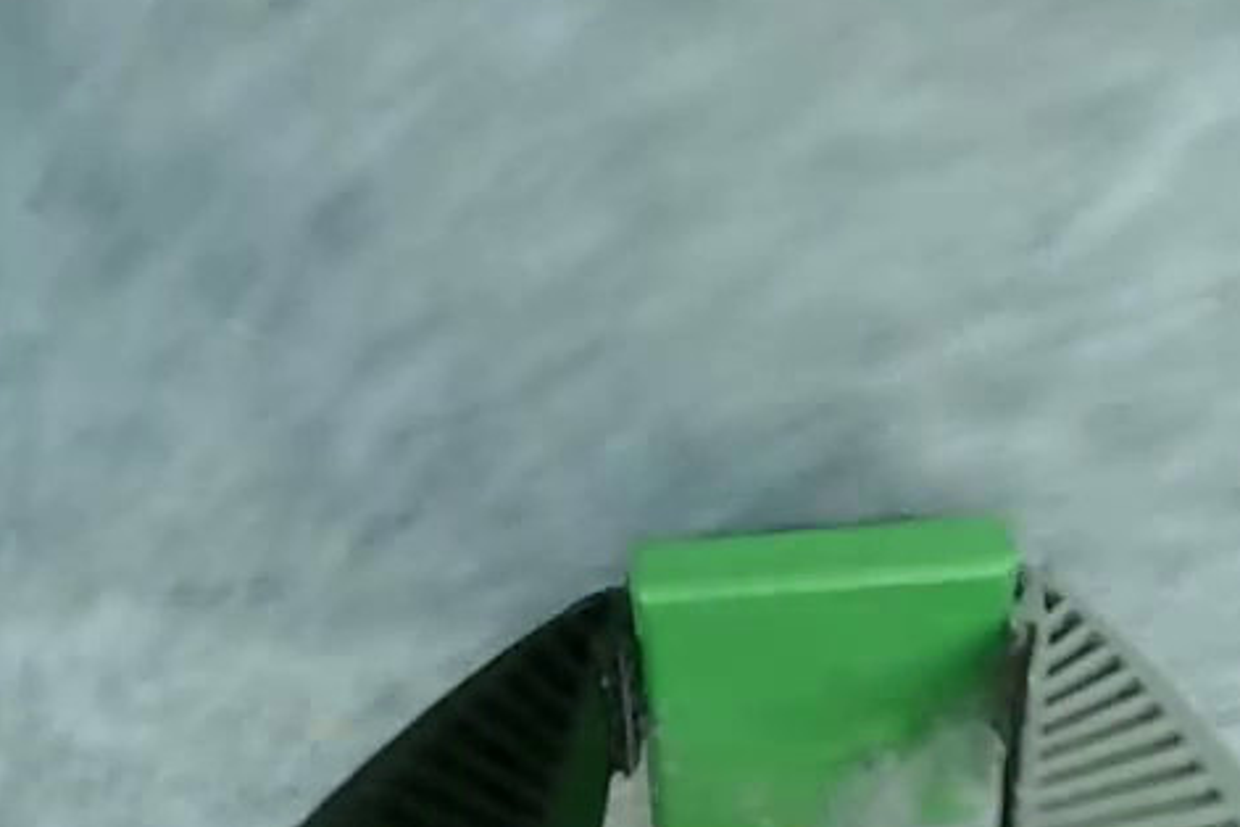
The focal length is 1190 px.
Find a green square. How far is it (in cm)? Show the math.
Pixel: (804, 654)
Opposite edges: (649, 697), (991, 670)
Size in pixels = sqrt((991 - 649)^2 + (697 - 670)^2) = 343 px
Real size ≈ 3.4 cm
Distance from the camera = focal length * real size / size in pixels = 1190 * 3.4 / 343 = 11.8 cm
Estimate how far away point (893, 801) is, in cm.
12.7
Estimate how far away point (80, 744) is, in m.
0.129
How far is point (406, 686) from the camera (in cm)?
12.9
